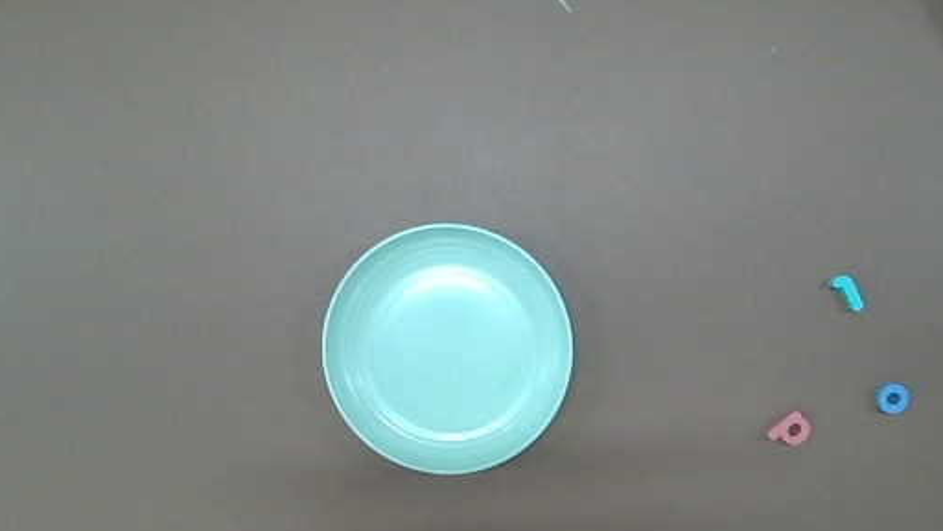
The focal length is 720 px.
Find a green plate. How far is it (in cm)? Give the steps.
Location: (448, 349)
Opposite edges: (359, 259), (537, 438)
Size in the image = sqrt((537 - 359)^2 + (438 - 259)^2) = 252 px
Real size ≈ 19.9 cm
Depth = focal length * real size / size in the image = 720 * 19.9 / 252 = 56.9 cm
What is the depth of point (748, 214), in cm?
57.2
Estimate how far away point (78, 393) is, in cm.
59.5
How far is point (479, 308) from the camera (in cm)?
57.9
